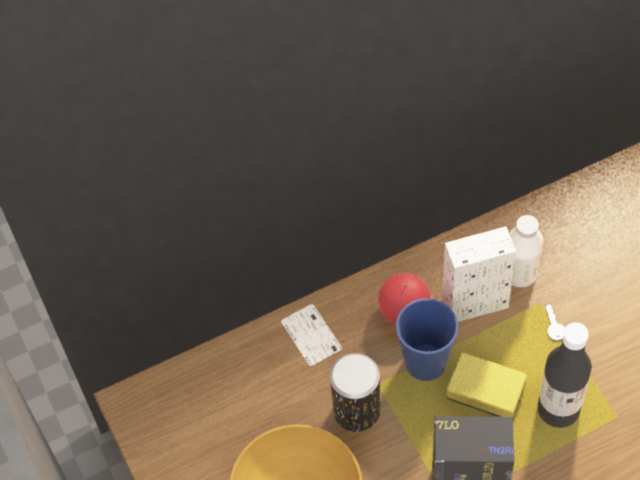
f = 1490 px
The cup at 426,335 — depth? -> approx. 2.11 m
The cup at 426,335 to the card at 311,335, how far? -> approx. 0.17 m
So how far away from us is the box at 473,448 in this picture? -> approx. 1.85 m
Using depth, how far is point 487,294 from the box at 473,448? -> approx. 0.31 m
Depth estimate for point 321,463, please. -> approx. 2.03 m
